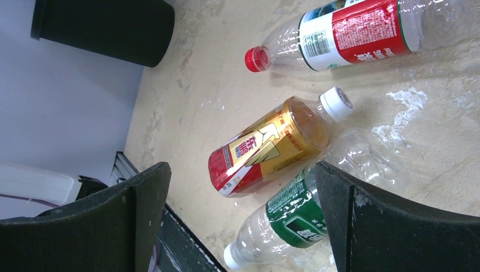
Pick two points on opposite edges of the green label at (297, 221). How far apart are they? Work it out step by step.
Real size ≈ 6.0 cm
Edges: (284, 187), (307, 247)
Size in pixels = √((307 - 284)² + (247 - 187)²) = 64 px
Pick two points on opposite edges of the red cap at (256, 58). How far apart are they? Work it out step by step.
Real size ≈ 3.1 cm
Edges: (255, 47), (259, 71)
Size in pixels = √((259 - 255)² + (71 - 47)²) = 24 px
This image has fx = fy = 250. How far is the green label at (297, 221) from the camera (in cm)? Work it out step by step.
Depth = focal length × real size / size in pixels = 250 × 6.0 / 64 = 23.4 cm
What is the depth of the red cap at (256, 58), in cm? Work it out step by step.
Depth = focal length × real size / size in pixels = 250 × 3.1 / 24 = 32.3 cm
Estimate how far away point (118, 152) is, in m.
0.829
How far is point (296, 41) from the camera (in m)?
0.248
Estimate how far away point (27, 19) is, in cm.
61.8
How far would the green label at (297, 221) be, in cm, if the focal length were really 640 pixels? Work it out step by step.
Depth = focal length × real size / size in pixels = 640 × 6.0 / 64 = 60.0 cm
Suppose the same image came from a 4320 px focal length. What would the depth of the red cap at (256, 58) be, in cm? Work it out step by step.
Depth = focal length × real size / size in pixels = 4320 × 3.1 / 24 = 558.0 cm
